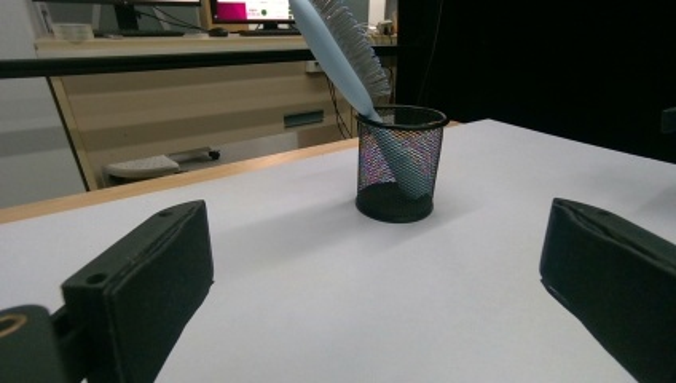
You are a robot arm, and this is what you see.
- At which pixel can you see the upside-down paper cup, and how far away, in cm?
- I can't see the upside-down paper cup here.
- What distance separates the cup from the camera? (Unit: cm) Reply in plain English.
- Roughly 31.9 cm.
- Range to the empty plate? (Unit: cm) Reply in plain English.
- I can't see the empty plate here.
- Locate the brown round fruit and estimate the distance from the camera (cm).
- I'd need a view that shows the brown round fruit, and this one doesn't.
